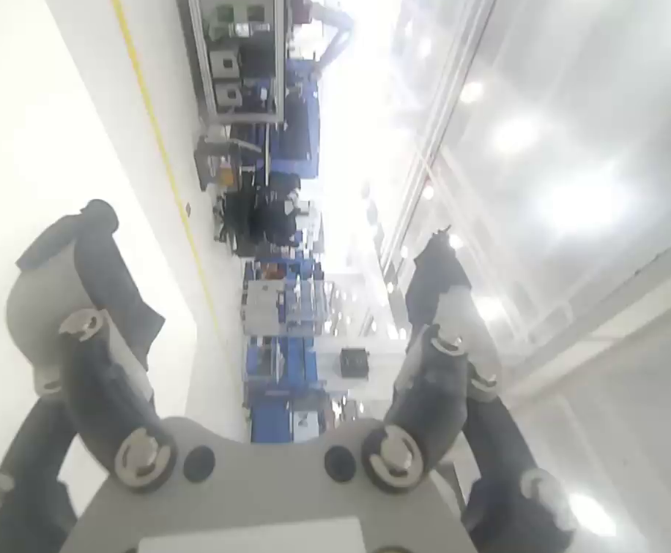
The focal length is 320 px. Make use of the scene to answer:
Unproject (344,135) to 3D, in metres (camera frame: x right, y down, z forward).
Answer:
(0.131, -2.493, 5.494)

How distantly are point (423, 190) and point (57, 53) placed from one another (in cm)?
620.6

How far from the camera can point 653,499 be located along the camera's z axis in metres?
3.74

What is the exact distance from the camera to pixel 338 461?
7.0cm

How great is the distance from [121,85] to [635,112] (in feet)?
13.85

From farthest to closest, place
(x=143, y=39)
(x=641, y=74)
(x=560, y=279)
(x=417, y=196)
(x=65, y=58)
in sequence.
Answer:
(x=417, y=196) → (x=560, y=279) → (x=641, y=74) → (x=143, y=39) → (x=65, y=58)

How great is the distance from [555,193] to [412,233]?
270.2 centimetres

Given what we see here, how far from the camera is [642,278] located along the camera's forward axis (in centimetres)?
335.5

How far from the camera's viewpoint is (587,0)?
3.42 metres

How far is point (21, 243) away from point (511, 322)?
201.83 inches

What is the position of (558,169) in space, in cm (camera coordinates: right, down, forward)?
(236.1, -122.6, 391.8)

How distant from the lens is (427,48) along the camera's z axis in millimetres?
5242

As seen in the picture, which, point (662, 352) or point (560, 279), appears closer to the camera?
point (662, 352)

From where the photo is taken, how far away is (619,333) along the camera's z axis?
148.58 inches

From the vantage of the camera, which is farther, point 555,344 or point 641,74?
point 555,344

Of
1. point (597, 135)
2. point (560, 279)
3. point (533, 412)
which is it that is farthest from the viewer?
point (533, 412)

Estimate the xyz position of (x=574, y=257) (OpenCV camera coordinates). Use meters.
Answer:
(2.415, -0.271, 3.917)

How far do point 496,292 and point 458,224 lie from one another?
3.661ft

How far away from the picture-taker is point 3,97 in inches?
10.35

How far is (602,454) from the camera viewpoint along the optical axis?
4.14 meters

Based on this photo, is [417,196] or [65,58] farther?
[417,196]

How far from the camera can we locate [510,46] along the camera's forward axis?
424.7 cm

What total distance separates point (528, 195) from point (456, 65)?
2283mm
